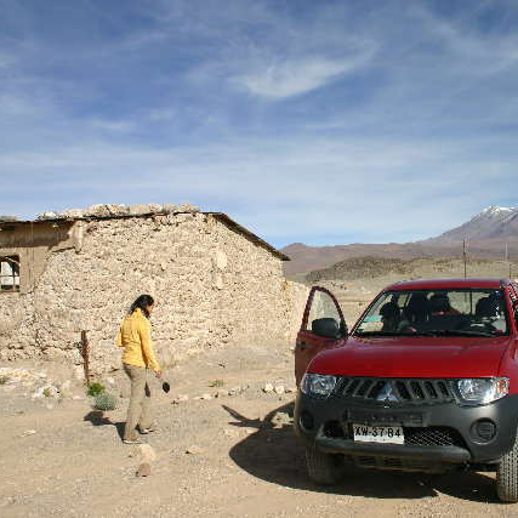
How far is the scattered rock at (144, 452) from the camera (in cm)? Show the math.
Opposite edges: (129, 454), (156, 456)
True size: about 28.4 cm
Size in pixels = sqrt((156 - 129)^2 + (456 - 454)^2) = 27 px
Focal length: about 560 px
Depth = focal length * true size / size in pixels = 560 * 28.4 / 27 = 589.0 cm
